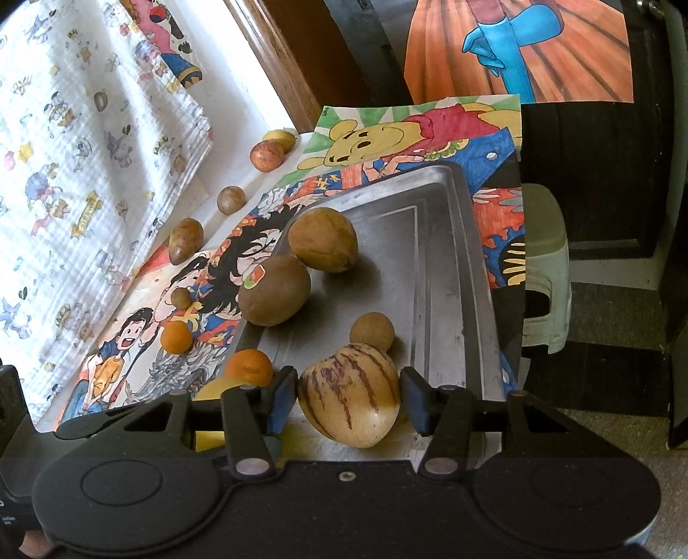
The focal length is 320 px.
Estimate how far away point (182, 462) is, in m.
0.051
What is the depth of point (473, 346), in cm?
16.7
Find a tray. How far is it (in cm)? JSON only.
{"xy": [451, 240], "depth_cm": 23.5}
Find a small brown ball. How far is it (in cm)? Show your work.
Pixel: (371, 332)
Edges: (352, 324), (394, 336)
Apparent size = sqrt((394 - 352)^2 + (336 - 324)^2) = 44 px
Physical size ≈ 2.7 cm
Depth = focal length * physical size / apparent size = 320 * 2.7 / 44 = 19.6 cm
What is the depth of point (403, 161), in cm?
33.1
